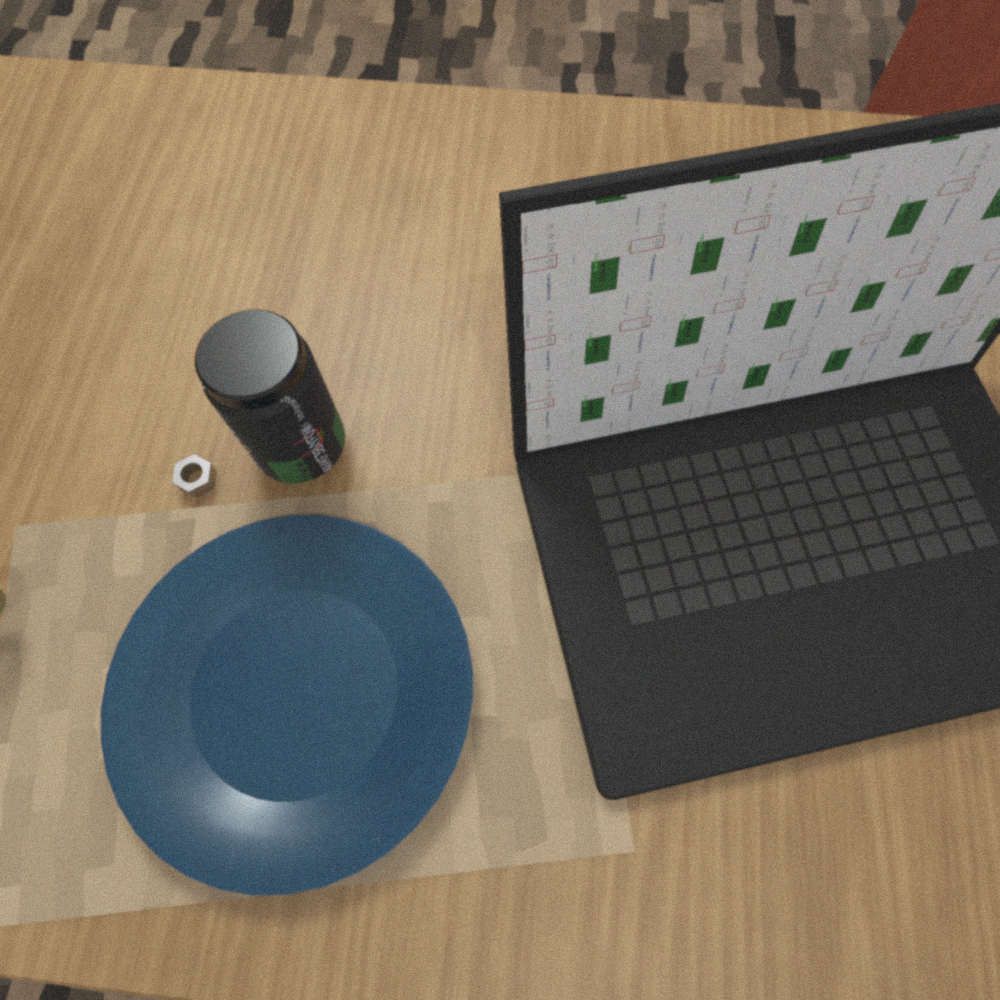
1. which one is more distant the jar at (271, 394) or the nut at (188, 469)
[A] the nut
[B] the jar
[A] the nut
2. Can you tell how far the plate at (286, 705) is from the camera?
[A] 49 centimetres
[B] 13 centimetres
[C] 7 centimetres
[D] 25 centimetres
[A] 49 centimetres
3. Straight-line distance, the plate at (286, 705) to the laptop at (764, 442)?
[A] 38 centimetres
[B] 26 centimetres
[A] 38 centimetres
